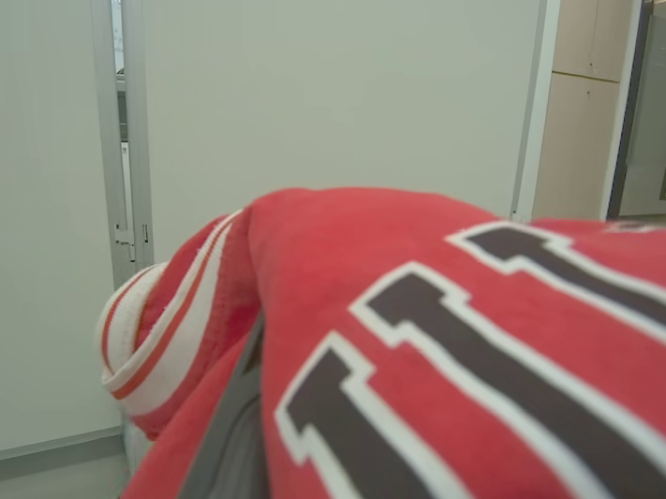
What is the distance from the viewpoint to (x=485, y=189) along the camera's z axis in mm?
1270

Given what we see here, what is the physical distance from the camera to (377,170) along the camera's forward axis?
1.085 m

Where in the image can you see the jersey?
(481, 381)

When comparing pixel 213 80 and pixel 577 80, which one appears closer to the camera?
pixel 213 80

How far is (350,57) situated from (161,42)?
1.293ft

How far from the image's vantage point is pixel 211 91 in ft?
2.848

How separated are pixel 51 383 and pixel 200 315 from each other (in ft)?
2.941

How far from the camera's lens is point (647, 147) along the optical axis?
12.874ft

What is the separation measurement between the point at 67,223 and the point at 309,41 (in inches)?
23.37

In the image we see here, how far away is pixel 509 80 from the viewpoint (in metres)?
1.229

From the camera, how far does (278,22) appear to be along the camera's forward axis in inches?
35.68

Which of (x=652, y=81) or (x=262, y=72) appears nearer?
(x=262, y=72)

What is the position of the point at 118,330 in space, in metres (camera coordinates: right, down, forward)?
(-0.069, 0.026, 0.141)

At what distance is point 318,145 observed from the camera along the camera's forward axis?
999mm

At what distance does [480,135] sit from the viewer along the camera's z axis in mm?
1221

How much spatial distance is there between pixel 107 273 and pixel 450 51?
0.916 m

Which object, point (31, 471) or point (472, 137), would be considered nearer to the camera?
point (31, 471)

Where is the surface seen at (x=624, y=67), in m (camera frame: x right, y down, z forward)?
(2.230, -1.394, 3.745)
